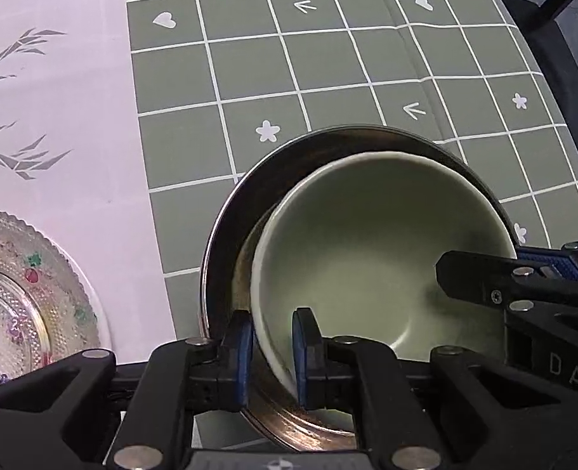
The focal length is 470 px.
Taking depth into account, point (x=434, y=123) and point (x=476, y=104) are 4.3 cm apart.
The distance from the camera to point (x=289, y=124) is 27.7 cm.
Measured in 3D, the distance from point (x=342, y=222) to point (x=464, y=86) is 20.4 cm.
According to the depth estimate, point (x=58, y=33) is 26.4 cm from the camera.
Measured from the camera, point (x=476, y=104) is 31.0 cm away.
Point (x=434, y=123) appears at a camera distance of 29.8 cm.
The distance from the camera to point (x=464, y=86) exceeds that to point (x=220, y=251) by 15.9 cm.
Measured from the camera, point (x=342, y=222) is 17.2 cm away.
